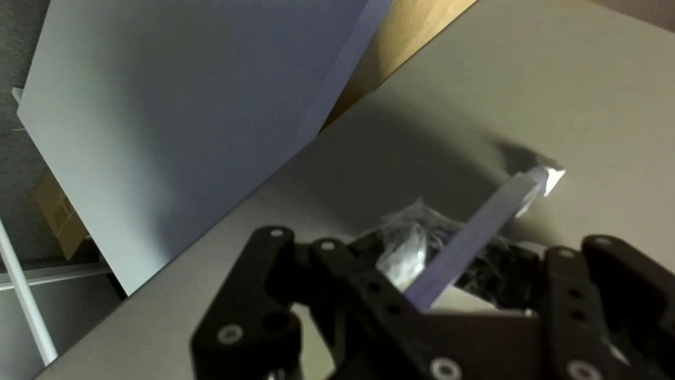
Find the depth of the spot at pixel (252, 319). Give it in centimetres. ~8.9 centimetres
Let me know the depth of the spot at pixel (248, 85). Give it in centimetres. ~45.5 centimetres
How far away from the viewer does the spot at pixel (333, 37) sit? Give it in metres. ~0.380 metres
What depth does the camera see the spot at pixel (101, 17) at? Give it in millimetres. ~613 millimetres
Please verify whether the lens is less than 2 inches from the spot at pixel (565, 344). Nope
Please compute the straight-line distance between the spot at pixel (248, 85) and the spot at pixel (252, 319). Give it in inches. ~16.1 inches
